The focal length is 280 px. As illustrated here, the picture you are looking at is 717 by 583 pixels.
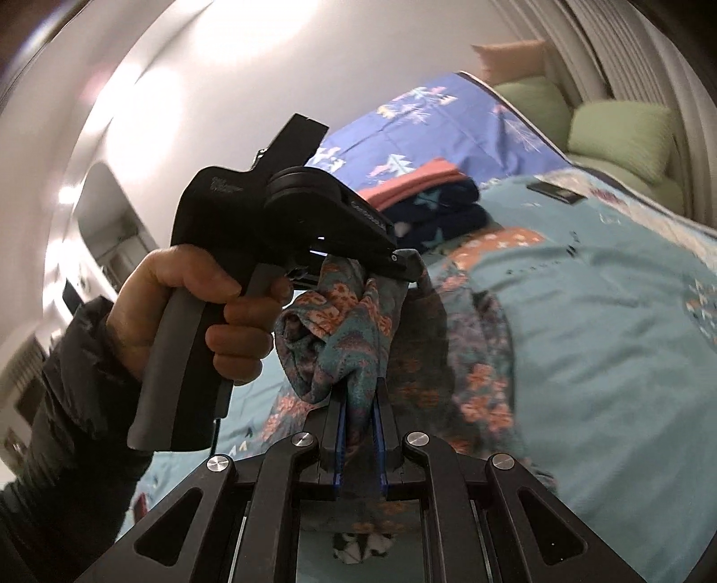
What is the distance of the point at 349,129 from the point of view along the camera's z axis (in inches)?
43.80

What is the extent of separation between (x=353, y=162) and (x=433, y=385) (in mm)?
1104

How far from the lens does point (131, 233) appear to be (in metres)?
2.727

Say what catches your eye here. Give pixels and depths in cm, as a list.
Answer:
- floral garment [341, 332]: 11.6 cm

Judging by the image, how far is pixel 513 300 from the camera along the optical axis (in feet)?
0.756

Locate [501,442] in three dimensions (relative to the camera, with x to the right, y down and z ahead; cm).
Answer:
(8.7, 7.8, 14.2)

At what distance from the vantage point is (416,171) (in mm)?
398

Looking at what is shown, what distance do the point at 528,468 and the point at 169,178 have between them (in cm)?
209.7

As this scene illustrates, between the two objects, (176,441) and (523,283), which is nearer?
(176,441)

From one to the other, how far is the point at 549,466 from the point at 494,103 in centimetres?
127.1

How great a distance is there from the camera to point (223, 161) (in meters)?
1.298

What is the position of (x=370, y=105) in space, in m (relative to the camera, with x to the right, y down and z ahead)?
(0.051, -1.044, 1.083)

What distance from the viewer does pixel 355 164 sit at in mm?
1045

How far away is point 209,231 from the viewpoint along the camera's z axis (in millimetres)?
106

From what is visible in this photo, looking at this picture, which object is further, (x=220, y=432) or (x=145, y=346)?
(x=220, y=432)

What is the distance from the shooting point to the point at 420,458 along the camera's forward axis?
0.071m

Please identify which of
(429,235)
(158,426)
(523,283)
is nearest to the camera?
(158,426)

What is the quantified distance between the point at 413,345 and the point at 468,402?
8.5 centimetres
